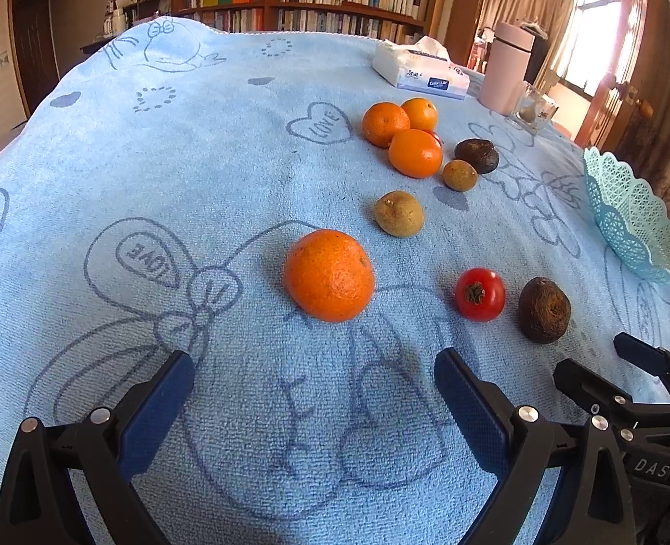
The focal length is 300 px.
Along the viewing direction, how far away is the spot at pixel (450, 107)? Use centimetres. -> Estimated at 32.6 centimetres.
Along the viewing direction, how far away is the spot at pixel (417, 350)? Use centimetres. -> Estimated at 12.5 centimetres.
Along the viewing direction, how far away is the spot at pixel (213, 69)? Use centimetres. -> Estimated at 30.5 centimetres.
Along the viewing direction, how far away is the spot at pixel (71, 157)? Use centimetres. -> Estimated at 15.1 centimetres.
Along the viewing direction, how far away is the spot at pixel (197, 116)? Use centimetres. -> Estimated at 22.1 centimetres.
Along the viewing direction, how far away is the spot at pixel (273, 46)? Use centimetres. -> Estimated at 37.0 centimetres.
